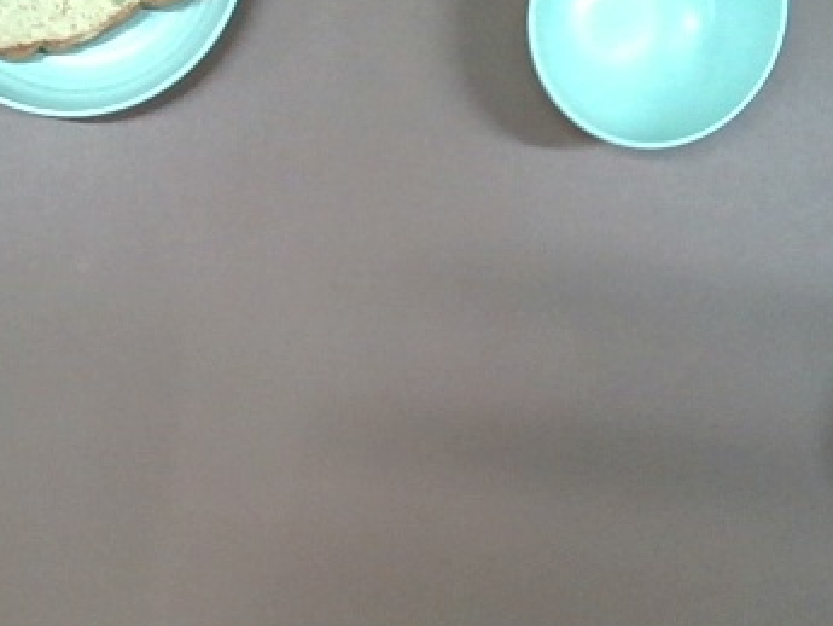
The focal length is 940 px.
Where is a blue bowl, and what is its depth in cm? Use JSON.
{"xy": [657, 13], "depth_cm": 52.4}
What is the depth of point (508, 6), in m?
0.530
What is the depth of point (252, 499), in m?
0.583
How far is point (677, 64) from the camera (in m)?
0.524
